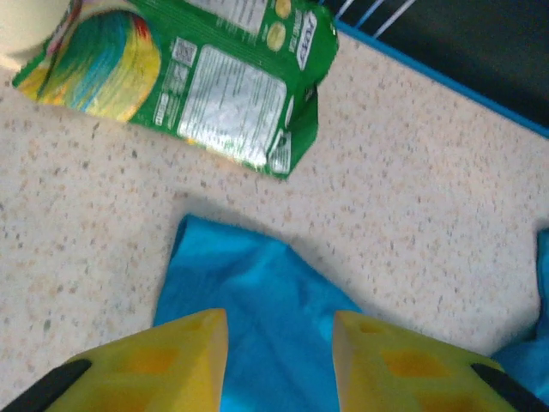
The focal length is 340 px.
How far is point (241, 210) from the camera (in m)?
0.218
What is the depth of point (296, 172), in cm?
23.4
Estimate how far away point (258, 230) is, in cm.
22.1
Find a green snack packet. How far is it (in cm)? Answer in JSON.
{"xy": [232, 94], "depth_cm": 19.9}
